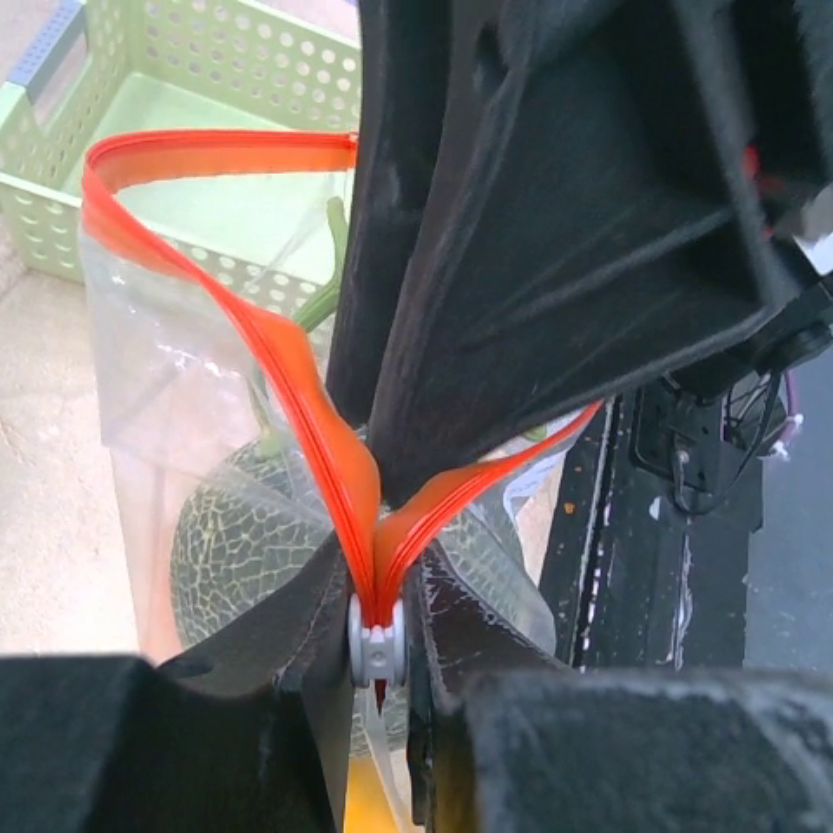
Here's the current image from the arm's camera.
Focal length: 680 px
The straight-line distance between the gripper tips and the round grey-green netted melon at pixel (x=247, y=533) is 4.7 cm.
